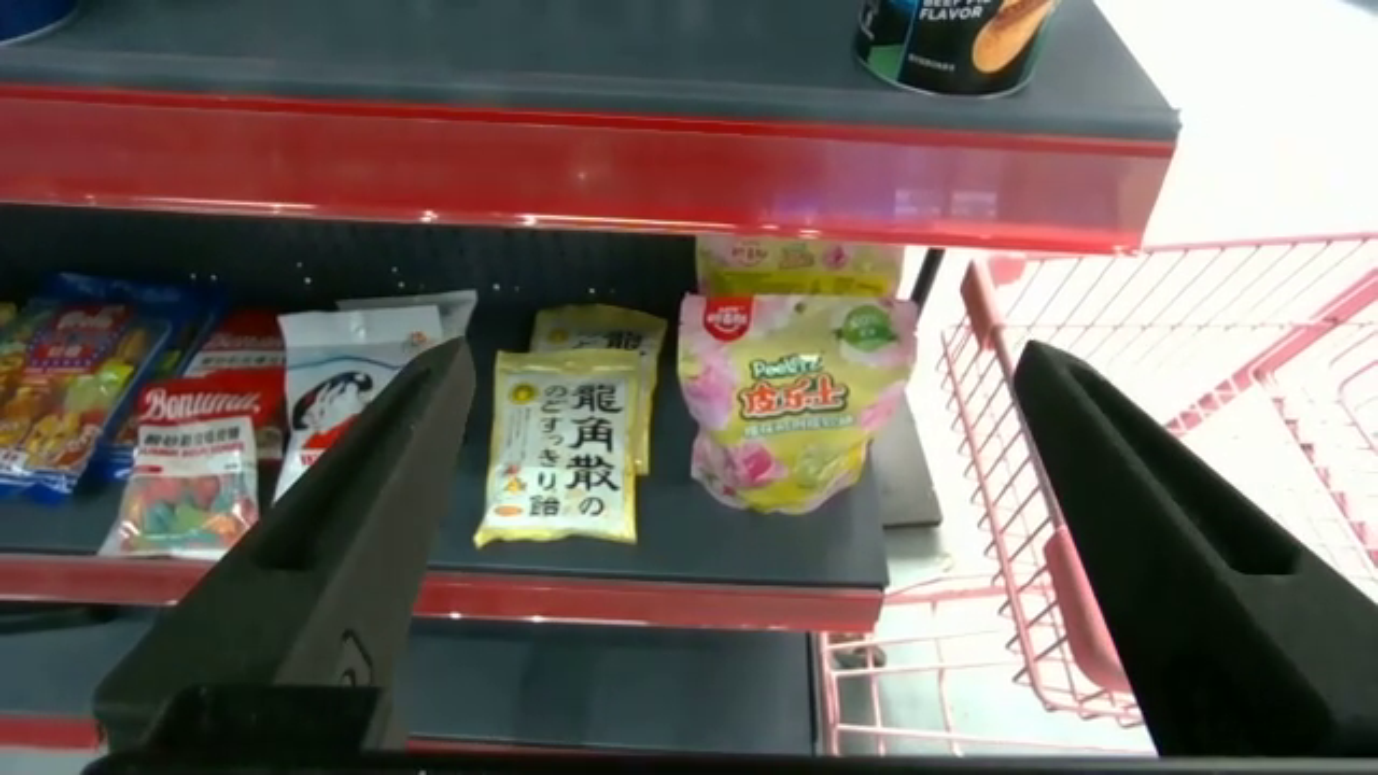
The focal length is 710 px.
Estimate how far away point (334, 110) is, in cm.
23.9
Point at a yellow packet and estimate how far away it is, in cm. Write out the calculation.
Pixel: (565, 442)
Edges: (492, 436), (639, 440)
Size in pixels = √((639 − 492)² + (440 − 436)²) = 147 px
Real size ≈ 12.9 cm
Depth = focal length × real size / size in pixels = 710 × 12.9 / 147 = 62.3 cm
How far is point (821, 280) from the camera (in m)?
0.560
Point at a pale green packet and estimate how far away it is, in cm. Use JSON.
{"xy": [793, 399], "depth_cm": 52.9}
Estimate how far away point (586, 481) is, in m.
0.602
